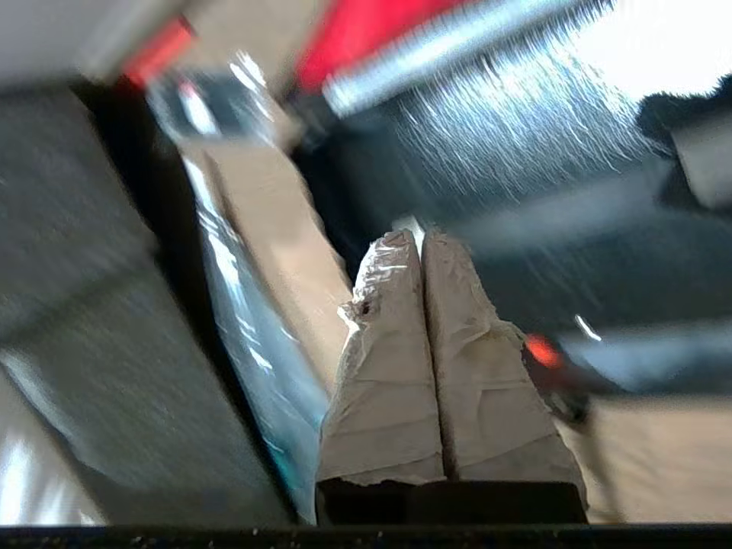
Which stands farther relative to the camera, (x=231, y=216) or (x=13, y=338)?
(x=231, y=216)

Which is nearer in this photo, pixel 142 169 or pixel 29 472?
pixel 29 472

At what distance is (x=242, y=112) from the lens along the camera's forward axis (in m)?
0.597

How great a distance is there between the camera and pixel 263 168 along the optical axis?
621 mm

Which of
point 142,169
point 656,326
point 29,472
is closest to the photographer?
point 656,326

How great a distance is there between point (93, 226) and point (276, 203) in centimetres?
23.4

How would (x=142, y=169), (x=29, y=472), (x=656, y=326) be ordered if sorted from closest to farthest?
(x=656, y=326), (x=29, y=472), (x=142, y=169)

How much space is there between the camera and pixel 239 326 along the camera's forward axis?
2.450ft

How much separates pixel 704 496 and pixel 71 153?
2.594 feet

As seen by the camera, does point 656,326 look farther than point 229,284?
No

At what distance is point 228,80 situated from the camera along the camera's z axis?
1.926 ft

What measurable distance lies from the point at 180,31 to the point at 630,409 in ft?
2.167

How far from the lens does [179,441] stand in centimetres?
69.9

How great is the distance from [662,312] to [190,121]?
1.965 ft

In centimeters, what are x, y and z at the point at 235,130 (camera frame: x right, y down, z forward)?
(-16.5, -18.1, 61.9)

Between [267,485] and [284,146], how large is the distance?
1.780 ft

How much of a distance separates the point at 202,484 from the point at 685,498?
61.3 cm

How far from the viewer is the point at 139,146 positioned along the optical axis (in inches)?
27.32

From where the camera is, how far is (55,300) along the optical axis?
0.588m

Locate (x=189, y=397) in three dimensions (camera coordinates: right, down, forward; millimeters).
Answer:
(-258, 180, 715)

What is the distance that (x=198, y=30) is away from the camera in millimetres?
589

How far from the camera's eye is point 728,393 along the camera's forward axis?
0.381m

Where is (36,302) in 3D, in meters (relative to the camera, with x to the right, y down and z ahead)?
(-0.387, 0.033, 0.574)
